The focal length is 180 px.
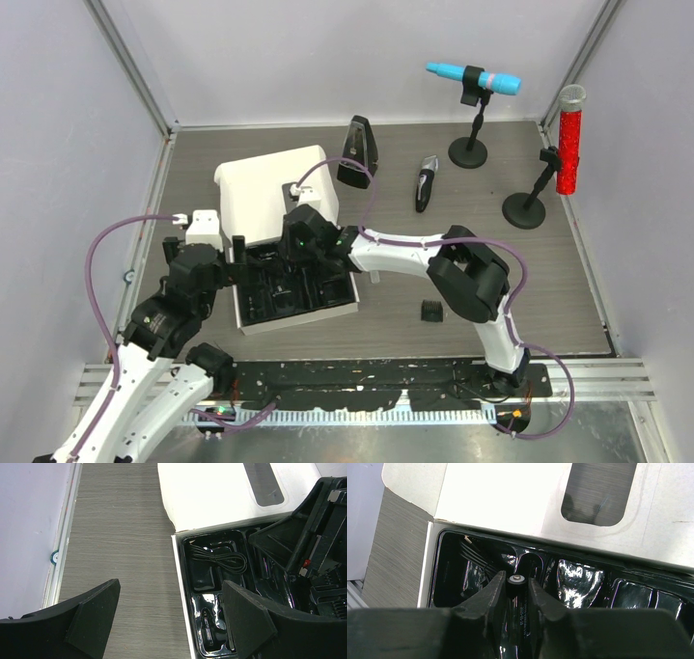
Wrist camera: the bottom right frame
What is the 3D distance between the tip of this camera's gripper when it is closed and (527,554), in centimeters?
3.0

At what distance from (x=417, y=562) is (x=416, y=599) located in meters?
0.067

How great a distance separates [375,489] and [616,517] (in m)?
0.504

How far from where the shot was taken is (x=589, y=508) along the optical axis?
134 mm

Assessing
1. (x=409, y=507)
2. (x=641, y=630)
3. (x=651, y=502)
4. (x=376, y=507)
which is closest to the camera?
(x=641, y=630)

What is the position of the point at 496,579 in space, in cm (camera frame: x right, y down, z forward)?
(-1.9, 1.3, 13.1)

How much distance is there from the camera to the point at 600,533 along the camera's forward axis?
130mm

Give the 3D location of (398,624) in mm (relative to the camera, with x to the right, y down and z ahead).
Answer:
(-23, 11, 32)

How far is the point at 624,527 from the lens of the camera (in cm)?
12.4

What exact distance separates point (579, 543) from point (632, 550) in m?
0.035

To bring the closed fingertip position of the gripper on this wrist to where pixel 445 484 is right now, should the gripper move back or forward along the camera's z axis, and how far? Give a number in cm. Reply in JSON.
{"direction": "forward", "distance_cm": 4.3}

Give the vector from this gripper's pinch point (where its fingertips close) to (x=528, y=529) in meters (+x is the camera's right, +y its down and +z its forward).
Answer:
(0.009, -0.045, 0.003)

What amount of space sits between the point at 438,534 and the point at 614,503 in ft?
0.597

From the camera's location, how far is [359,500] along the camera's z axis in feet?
1.265

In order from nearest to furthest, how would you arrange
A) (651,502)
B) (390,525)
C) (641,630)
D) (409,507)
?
(641,630)
(651,502)
(409,507)
(390,525)

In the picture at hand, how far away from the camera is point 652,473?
119mm

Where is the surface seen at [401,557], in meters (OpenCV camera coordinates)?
(-0.227, -0.009, 0.330)

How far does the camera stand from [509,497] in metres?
0.162

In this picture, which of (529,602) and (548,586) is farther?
(548,586)

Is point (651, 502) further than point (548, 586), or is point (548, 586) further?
point (548, 586)

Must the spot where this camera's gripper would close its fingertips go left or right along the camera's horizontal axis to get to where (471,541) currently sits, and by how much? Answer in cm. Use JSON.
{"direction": "left", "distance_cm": 5.9}

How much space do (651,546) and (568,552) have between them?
57 millimetres

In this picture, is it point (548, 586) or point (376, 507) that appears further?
point (376, 507)

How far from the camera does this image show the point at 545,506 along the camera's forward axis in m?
0.148

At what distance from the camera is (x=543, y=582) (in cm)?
16.2

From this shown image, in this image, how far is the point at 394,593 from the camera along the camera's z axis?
1.125 ft

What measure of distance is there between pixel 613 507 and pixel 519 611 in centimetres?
10.6
